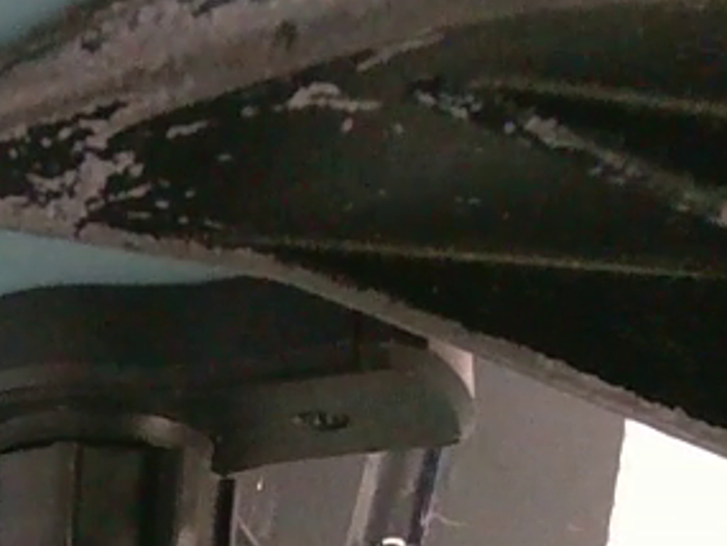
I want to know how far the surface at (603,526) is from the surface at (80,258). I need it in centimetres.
28.7cm
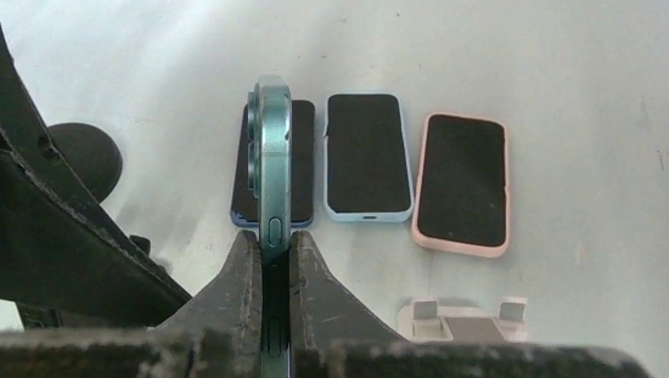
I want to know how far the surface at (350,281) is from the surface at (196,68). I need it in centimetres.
30.6cm
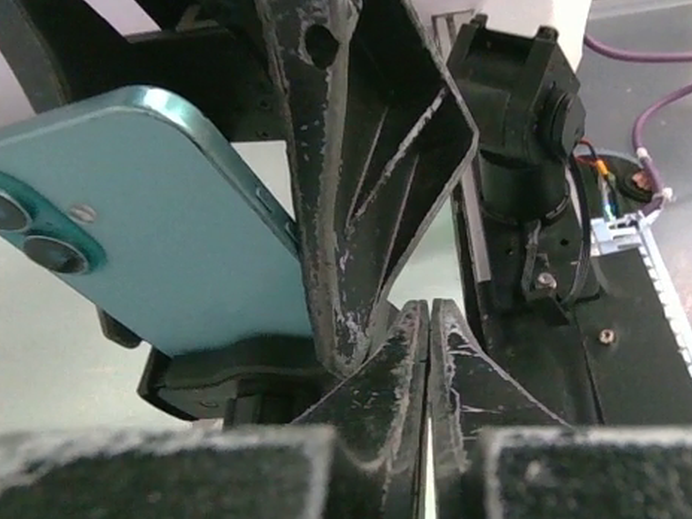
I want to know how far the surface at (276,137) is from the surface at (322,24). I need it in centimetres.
9.2cm
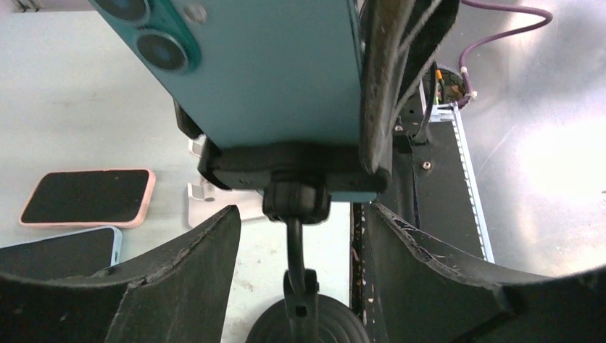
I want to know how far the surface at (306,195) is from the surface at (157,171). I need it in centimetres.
33.5cm
